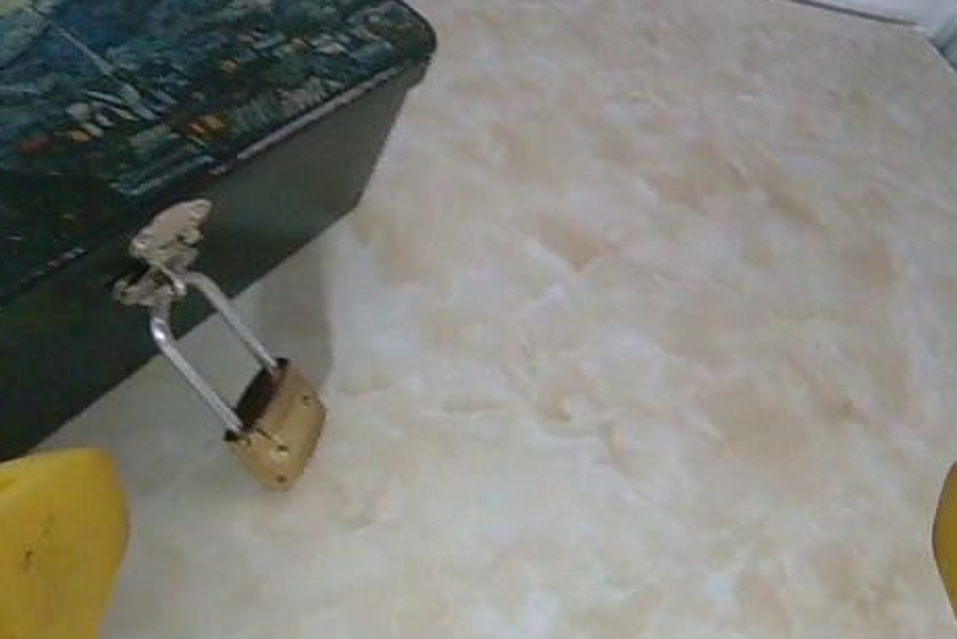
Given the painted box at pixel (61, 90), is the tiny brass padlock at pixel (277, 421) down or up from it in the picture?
down
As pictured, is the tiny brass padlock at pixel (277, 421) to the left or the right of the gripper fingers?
left
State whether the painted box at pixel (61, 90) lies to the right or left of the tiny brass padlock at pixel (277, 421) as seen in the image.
left
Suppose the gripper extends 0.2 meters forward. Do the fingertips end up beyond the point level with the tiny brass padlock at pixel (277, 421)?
yes
